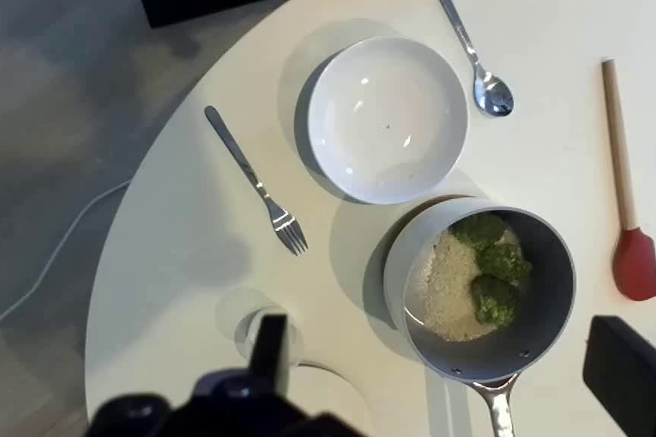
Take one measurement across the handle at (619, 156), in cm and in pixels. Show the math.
Real span ≈ 22.6 cm
Endpoints: (605, 60), (630, 229)
Span in the image = √((630 − 605)² + (229 − 60)²) = 171 px
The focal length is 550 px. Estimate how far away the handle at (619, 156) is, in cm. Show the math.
Depth = focal length × real span ÷ span in the image = 550 × 22.6 ÷ 171 = 72.7 cm
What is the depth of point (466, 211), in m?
0.60
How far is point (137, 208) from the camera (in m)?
0.63
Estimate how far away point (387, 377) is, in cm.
75.0
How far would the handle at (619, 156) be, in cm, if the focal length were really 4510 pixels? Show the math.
Depth = focal length × real span ÷ span in the image = 4510 × 22.6 ÷ 171 = 596.1 cm
